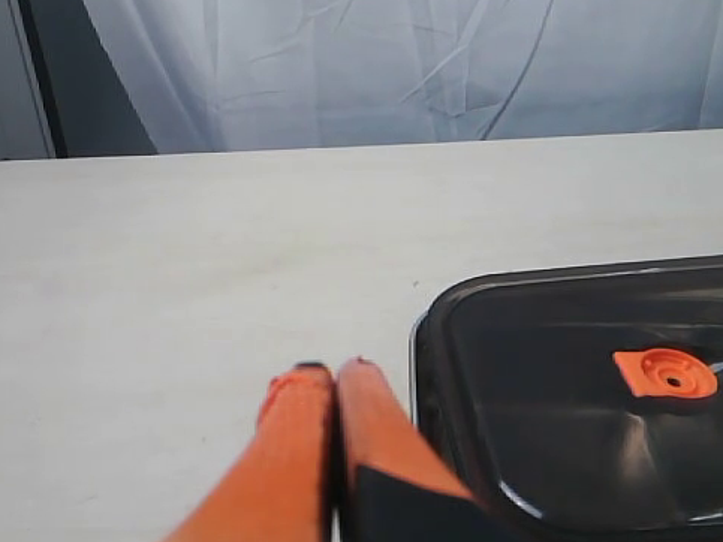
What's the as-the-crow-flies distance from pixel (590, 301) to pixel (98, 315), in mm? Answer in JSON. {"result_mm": 303}
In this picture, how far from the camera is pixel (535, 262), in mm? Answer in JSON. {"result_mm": 523}
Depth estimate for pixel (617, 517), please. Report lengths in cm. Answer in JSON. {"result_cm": 26.5}
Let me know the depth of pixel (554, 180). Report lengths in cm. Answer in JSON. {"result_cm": 63.0}
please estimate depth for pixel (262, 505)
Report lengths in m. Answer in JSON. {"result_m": 0.078}
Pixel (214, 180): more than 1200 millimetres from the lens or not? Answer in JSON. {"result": false}
